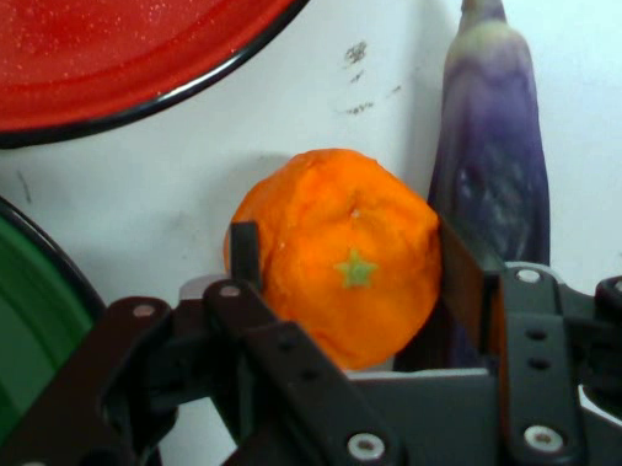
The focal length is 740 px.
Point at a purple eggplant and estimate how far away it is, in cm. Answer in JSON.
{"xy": [489, 182], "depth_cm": 22.4}
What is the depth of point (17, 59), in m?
0.238
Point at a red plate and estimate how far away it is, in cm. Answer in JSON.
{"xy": [14, 11], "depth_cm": 24.3}
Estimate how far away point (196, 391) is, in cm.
14.6
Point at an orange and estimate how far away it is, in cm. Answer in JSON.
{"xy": [347, 237], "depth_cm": 18.5}
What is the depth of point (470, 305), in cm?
16.8
